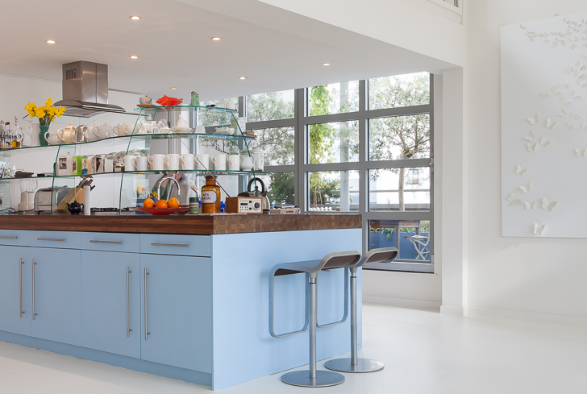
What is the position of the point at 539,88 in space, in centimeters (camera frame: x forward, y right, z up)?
(566, 219, 97)

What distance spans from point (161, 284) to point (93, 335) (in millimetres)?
759

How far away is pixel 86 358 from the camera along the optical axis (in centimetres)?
416

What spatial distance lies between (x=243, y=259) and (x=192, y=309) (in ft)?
1.34

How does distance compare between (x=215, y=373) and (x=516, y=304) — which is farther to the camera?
(x=516, y=304)

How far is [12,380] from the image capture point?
12.1ft

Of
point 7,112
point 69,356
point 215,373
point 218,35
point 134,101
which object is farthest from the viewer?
point 134,101

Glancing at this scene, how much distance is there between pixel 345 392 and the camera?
3.41 meters

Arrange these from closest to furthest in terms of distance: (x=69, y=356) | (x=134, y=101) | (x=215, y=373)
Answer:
(x=215, y=373), (x=69, y=356), (x=134, y=101)

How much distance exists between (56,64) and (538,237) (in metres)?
4.97

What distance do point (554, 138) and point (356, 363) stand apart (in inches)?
116

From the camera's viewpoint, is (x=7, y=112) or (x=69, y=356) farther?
(x=7, y=112)

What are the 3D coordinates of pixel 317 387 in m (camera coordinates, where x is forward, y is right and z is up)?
(3.51, 0.13, -1.07)

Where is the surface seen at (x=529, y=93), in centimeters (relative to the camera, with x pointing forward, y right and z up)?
(571, 212, 94)

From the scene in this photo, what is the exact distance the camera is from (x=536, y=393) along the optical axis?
3.40 metres

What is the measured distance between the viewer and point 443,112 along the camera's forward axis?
619 centimetres

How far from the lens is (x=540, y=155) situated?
18.5 feet

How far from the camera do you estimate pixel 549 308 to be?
221 inches

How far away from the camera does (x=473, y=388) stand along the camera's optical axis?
3.49 metres

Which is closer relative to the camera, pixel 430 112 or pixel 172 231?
pixel 172 231

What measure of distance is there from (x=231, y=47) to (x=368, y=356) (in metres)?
3.11

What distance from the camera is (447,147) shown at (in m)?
6.15

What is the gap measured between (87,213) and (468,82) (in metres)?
3.74
